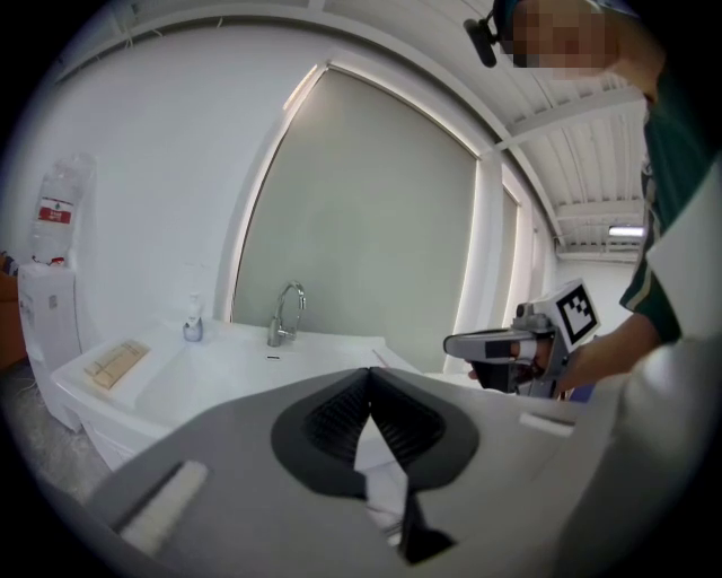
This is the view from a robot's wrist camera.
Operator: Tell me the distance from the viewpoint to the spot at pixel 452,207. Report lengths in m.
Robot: About 1.161 metres
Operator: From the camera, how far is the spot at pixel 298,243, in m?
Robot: About 0.773 metres
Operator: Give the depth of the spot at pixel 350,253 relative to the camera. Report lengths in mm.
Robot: About 878 millimetres
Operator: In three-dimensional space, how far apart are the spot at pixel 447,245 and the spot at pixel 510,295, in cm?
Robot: About 133.5 centimetres
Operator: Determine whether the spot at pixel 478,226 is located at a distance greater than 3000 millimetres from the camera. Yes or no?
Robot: No
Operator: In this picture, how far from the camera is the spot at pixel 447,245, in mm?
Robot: About 1165 millimetres
